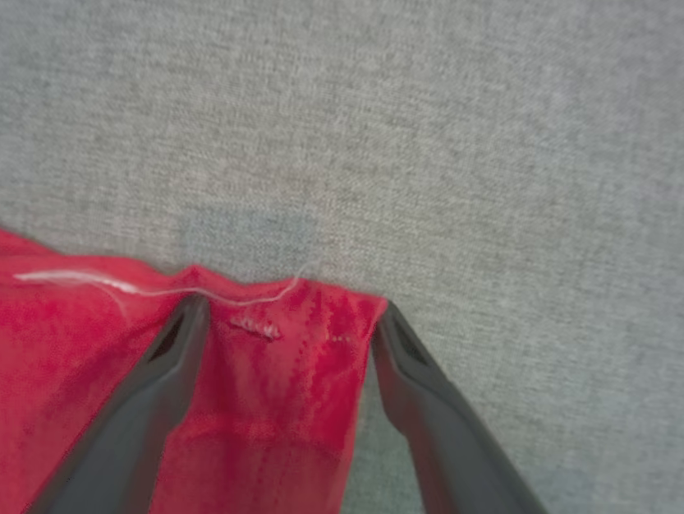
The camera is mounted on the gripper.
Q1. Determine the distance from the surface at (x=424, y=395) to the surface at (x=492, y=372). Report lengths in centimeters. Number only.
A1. 4.0

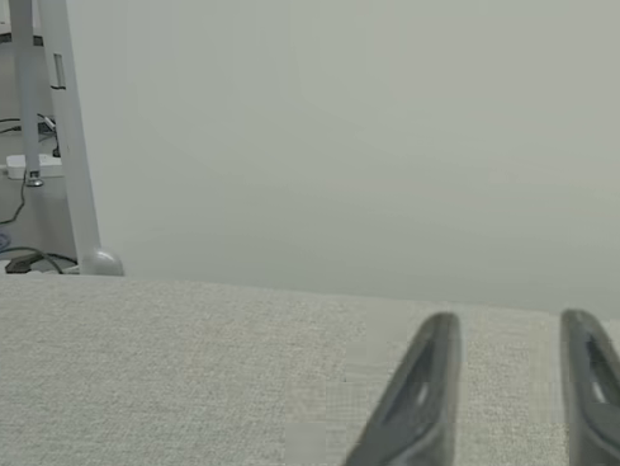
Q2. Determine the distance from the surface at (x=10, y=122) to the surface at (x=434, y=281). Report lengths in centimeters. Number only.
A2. 177.3

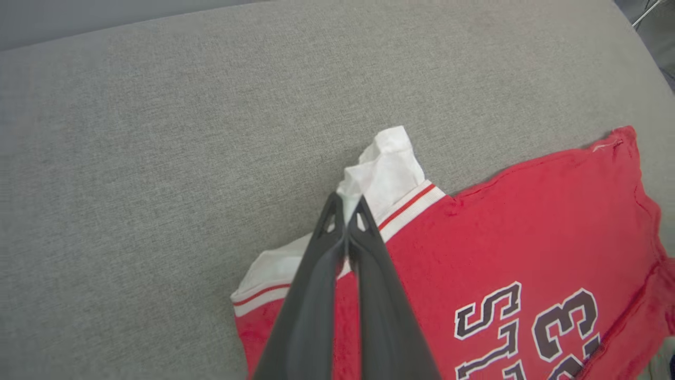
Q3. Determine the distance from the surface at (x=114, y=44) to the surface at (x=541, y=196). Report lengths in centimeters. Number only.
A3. 39.1

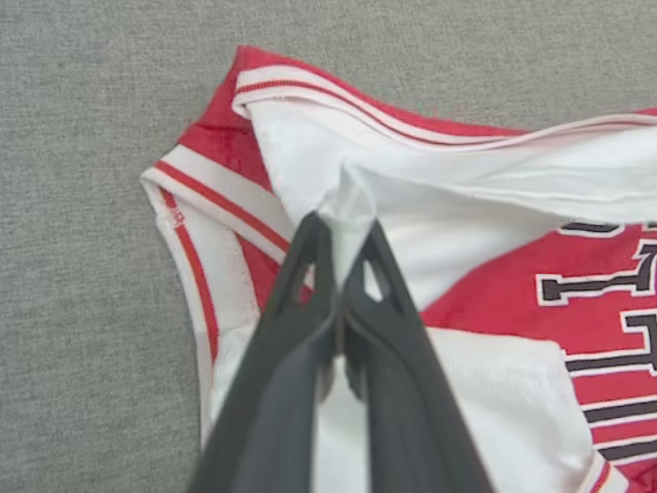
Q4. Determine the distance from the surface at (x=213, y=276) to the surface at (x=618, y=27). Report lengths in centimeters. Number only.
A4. 23.1

